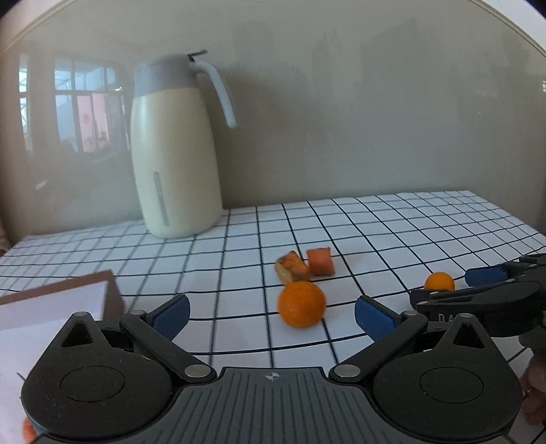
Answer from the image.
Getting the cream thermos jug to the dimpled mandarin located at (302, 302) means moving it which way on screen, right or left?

right

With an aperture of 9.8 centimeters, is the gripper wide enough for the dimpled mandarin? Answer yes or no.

yes

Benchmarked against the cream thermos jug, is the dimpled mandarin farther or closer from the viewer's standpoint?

closer

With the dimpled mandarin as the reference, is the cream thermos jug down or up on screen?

up

